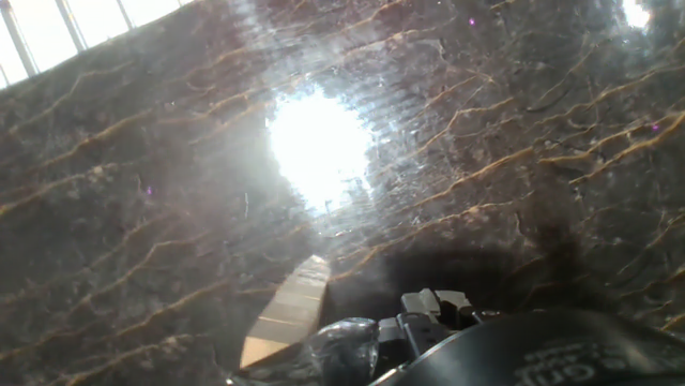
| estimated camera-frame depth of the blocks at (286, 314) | 27.8 cm. |
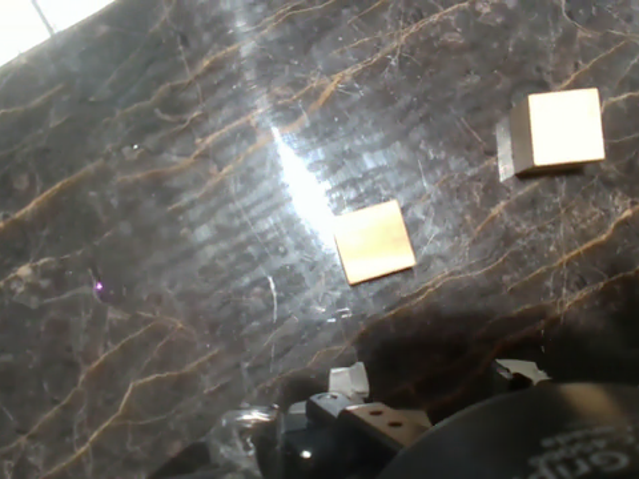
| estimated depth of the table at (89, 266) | 29.0 cm. |
